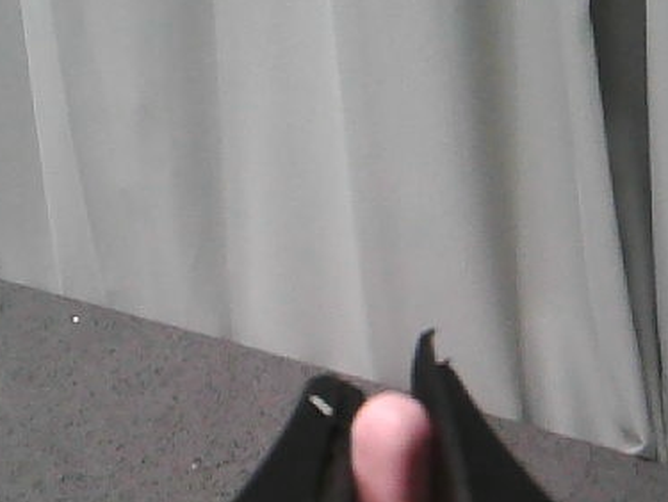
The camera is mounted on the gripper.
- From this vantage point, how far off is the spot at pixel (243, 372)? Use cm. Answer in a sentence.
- The camera sees the spot at pixel (243, 372) at a depth of 67.6 centimeters.
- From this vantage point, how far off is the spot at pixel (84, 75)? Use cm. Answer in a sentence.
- The camera sees the spot at pixel (84, 75) at a depth of 70.1 centimeters.
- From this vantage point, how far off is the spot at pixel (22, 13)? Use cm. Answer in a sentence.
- The camera sees the spot at pixel (22, 13) at a depth of 73.3 centimeters.
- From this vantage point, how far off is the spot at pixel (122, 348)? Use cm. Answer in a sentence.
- The camera sees the spot at pixel (122, 348) at a depth of 71.7 centimeters.
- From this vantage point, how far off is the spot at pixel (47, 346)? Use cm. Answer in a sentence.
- The camera sees the spot at pixel (47, 346) at a depth of 72.4 centimeters.
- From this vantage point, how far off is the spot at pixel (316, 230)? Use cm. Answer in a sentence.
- The camera sees the spot at pixel (316, 230) at a depth of 64.7 centimeters.
